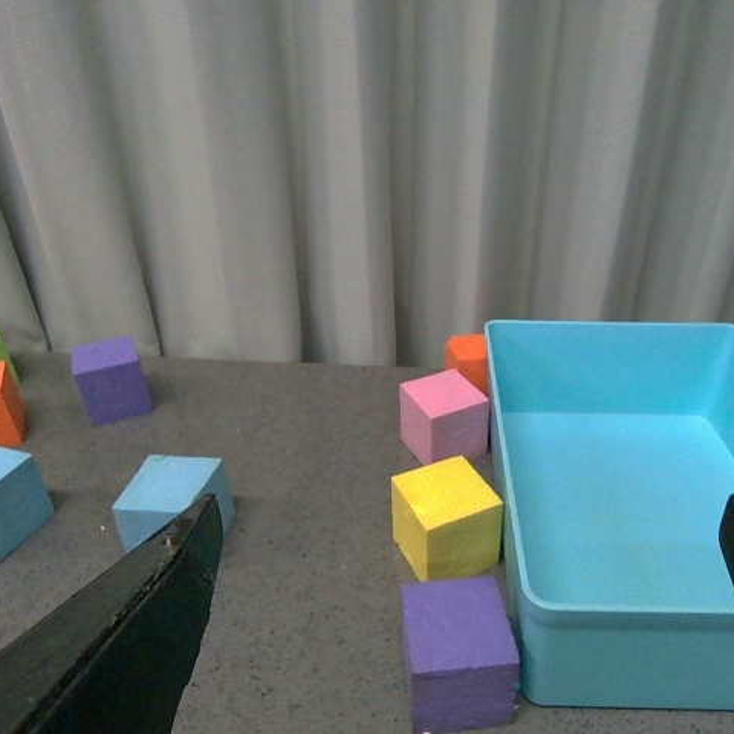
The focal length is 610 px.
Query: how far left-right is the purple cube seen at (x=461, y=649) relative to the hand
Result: Right: 0.019 m.
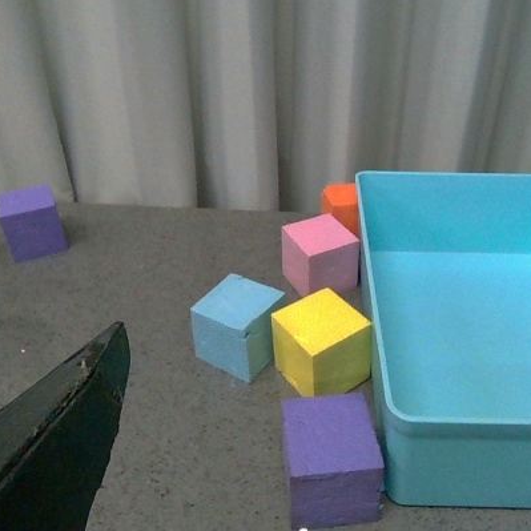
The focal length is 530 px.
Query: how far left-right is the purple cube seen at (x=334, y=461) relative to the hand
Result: Right: 0.017 m.
